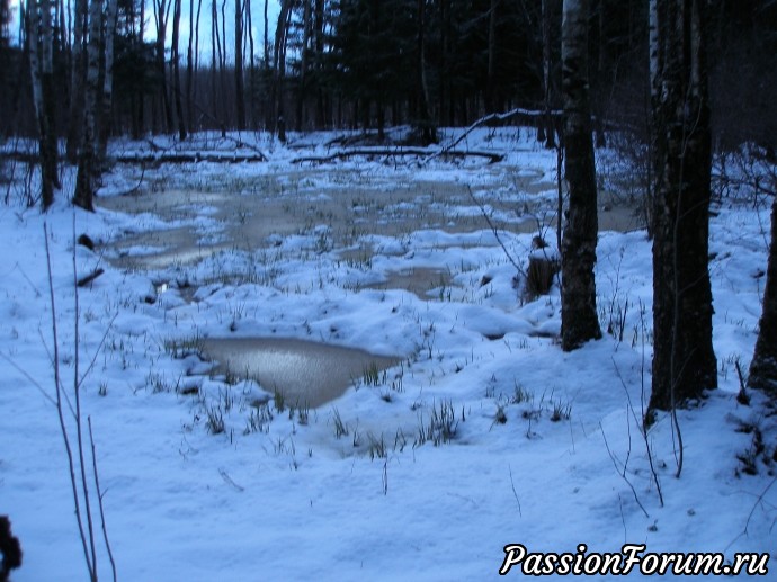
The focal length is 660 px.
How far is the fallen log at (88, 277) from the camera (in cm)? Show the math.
Edge pixels: (76, 285), (104, 269)
Actual size ≈ 41.4 cm
Size in the image = √((104 - 76)² + (285 - 269)²) = 32 px
Depth = focal length × actual size / size in the image = 660 × 41.4 / 32 = 853.9 cm
